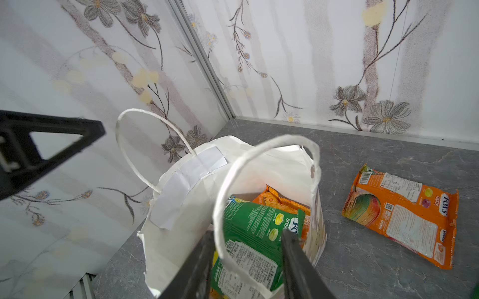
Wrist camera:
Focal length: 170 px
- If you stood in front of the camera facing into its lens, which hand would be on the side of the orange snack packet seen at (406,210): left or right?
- Left
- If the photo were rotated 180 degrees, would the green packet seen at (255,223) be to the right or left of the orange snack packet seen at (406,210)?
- Right
